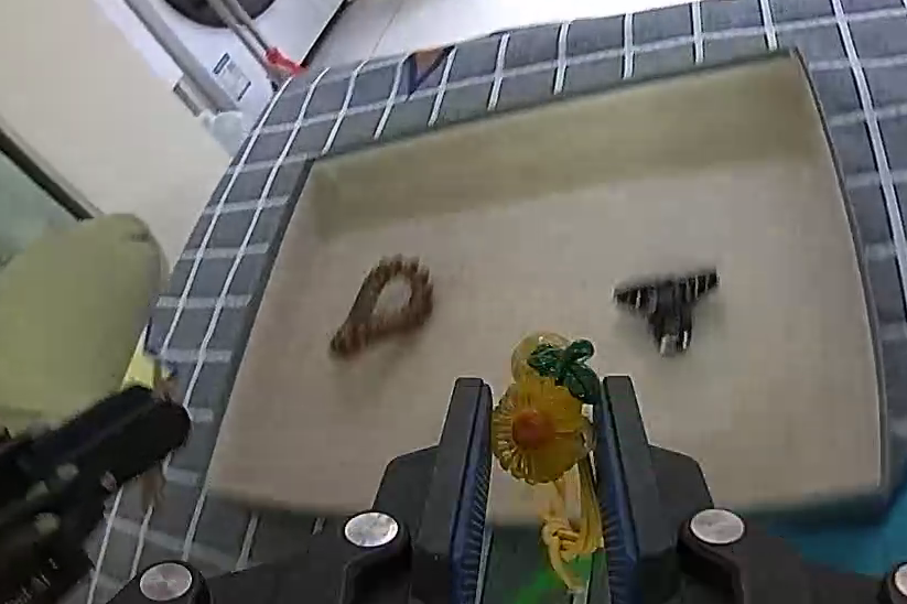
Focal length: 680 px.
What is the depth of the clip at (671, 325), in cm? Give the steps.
True span ≈ 3.2 cm
Endpoints: (664, 276), (676, 353)
Span in the image = √((676 − 664)² + (353 − 276)²) = 78 px
Distance from the camera = focal length × true span / span in the image = 680 × 3.2 / 78 = 27.9 cm
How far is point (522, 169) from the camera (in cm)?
35.8
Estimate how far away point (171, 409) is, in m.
0.20
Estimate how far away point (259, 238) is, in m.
0.43
